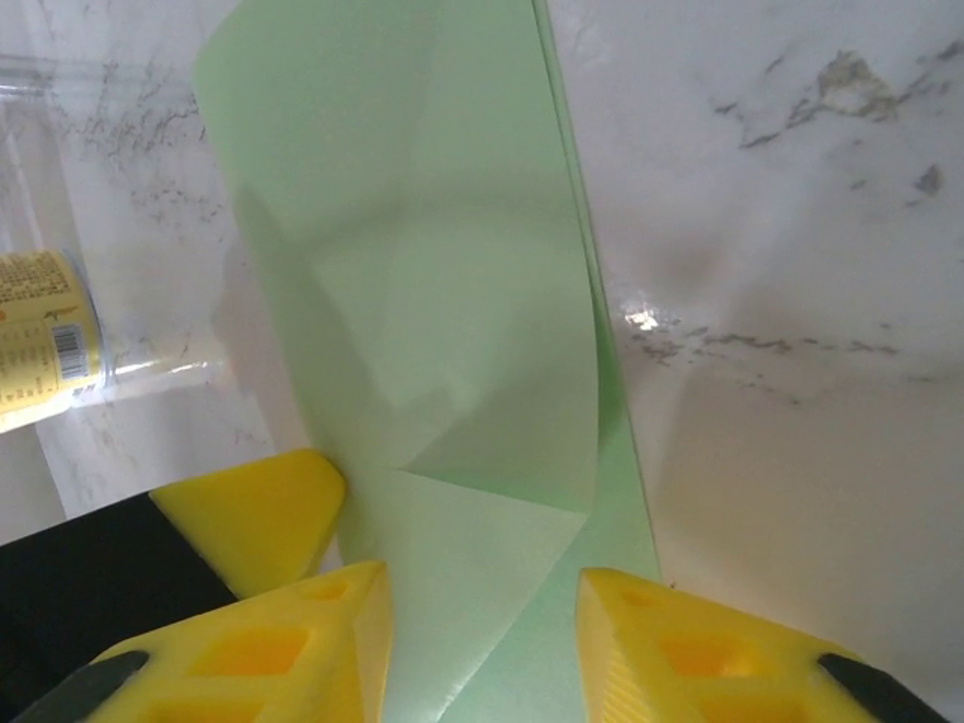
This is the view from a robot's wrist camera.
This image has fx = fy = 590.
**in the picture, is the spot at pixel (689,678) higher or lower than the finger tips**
Lower.

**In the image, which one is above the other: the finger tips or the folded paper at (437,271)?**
The folded paper at (437,271).

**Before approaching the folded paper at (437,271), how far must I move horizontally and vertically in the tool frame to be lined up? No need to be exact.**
1 cm left and 4 cm up.

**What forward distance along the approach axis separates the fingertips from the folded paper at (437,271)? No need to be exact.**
Around 3 cm.

